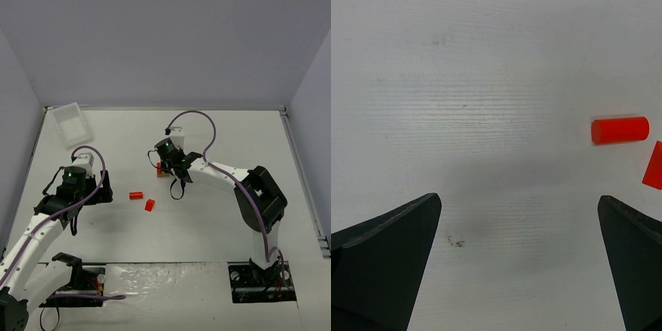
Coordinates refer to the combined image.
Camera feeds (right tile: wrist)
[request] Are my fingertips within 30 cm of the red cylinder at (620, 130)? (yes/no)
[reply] yes
